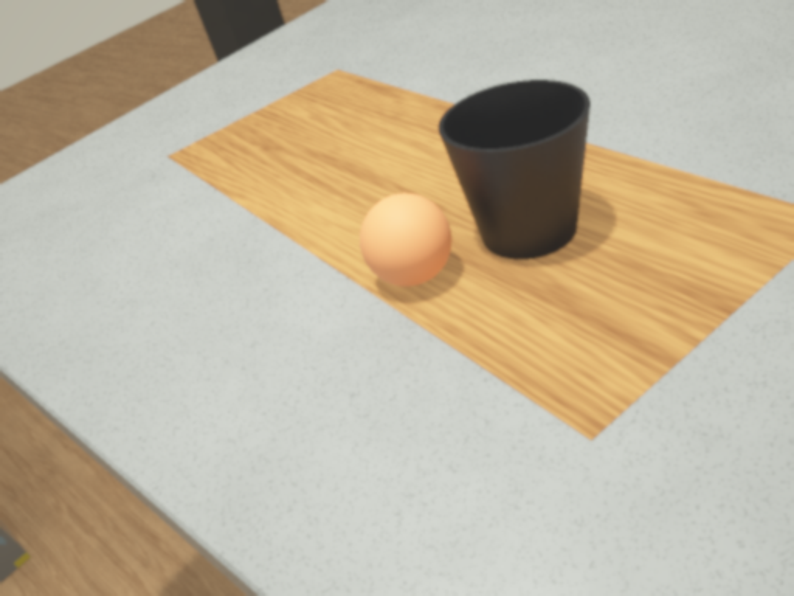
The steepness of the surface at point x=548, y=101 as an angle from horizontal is 81 degrees.
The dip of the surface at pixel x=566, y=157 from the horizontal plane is 81 degrees.
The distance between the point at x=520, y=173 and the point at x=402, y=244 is 7.7 cm.
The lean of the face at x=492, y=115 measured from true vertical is 9 degrees.
